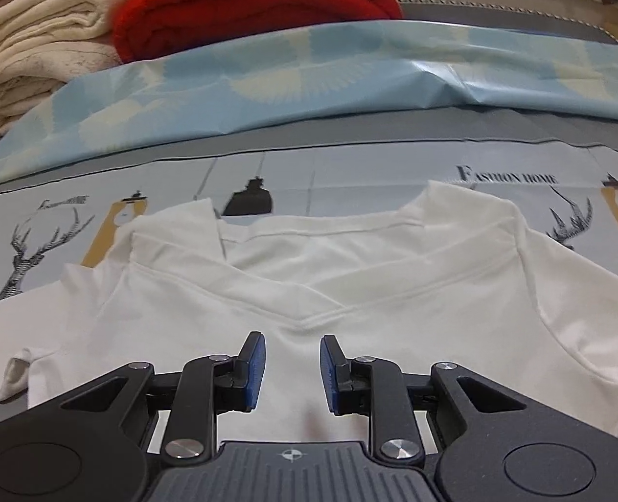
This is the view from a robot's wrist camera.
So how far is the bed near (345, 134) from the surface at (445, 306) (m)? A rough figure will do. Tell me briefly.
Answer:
Roughly 0.27 m.
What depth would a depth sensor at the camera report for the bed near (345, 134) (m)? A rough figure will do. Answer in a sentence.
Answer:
It's about 0.45 m away.
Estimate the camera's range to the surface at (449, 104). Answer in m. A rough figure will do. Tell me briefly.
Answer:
About 0.46 m from the camera.
